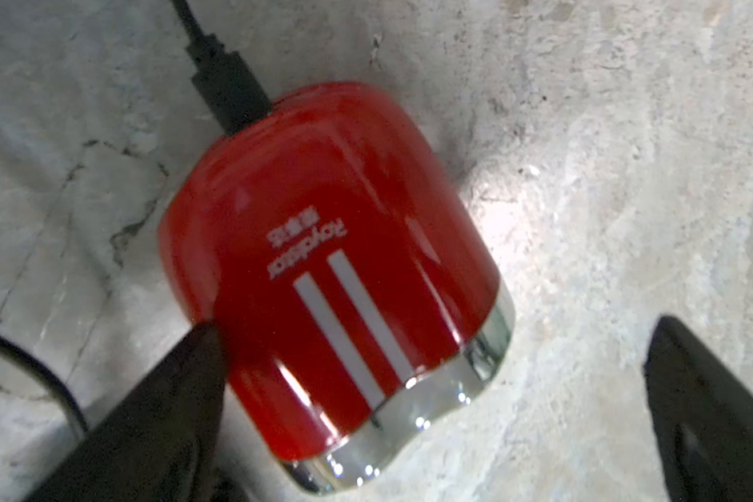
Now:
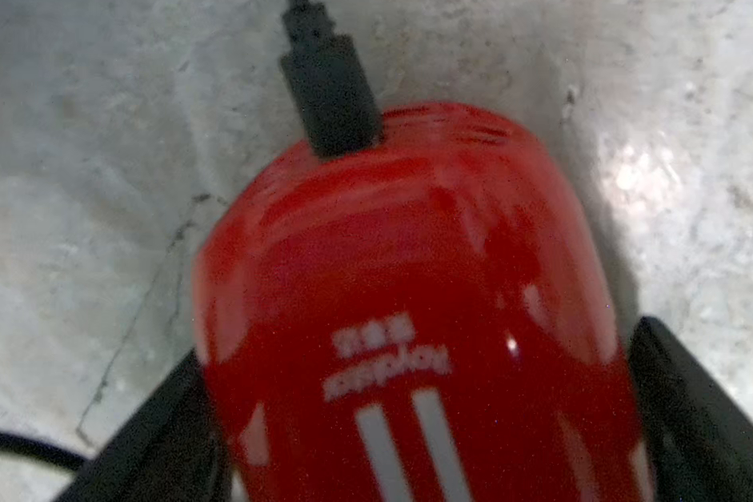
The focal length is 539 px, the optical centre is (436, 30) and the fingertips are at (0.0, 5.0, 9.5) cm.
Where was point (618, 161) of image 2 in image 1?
[414, 86]
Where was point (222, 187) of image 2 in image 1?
[107, 133]
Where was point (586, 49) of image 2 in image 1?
[383, 8]
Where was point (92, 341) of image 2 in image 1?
out of view
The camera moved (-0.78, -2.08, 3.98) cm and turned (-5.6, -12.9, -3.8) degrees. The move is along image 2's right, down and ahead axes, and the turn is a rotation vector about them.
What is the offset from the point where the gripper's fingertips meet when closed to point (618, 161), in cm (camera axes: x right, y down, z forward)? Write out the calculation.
In image 1: (414, 86)
Lens distortion: small
With the camera's turn undone = (414, 86) rotated by (5.6, 12.9, 3.8) degrees = (534, 36)
Parallax in y = 36 - 161 = -125 px
Pixels from centre = 36 - 30 = 6 px
Depth = (focal length * move down - pixels from centre * move ahead) / parallax = (539 * (-2.08) - 6 * 3.98) / (-125) = (-1121.12 - 23.88) / (-125) = -1145 / (-125) = 9.2 cm
Right of the camera = (x - centre x) * depth / focal length = (618 - 436) * 9.2 / 539 = 3.1 cm
Down from the camera = (y - centre y) * depth / focal length = (161 - 30) * 9.2 / 539 = 2.2 cm
From the fingertips = (right, down, depth) - fingertips = (3.1, 2.2, 9.2) - (0.0, 5.0, 9.5) = (3.1, -2.8, -0.3) cm
Between the fingers? no
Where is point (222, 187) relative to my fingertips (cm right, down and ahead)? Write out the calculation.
In image 1: (107, 133)
Lens distortion: small
With the camera's turn undone = (107, 133) rotated by (5.6, 12.9, 3.8) degrees = (255, 56)
Parallax in y = 56 - 187 = -131 px
Pixels from centre = 56 - 30 = 26 px
Depth = (focal length * move down - pixels from centre * move ahead) / parallax = (539 * (-2.08) - 26 * 3.98) / (-131) = (-1121.12 - 103.48) / (-131) = -1224.6 / (-131) = 9.3 cm
Right of the camera ≈ -3.7 cm
Down from the camera ≈ 2.5 cm
From the fingertips = (right, down, depth) - fingertips = (-3.7, 2.5, 9.3) - (0.0, 5.0, 9.5) = (-3.7, -2.5, -0.2) cm
Between the fingers? no
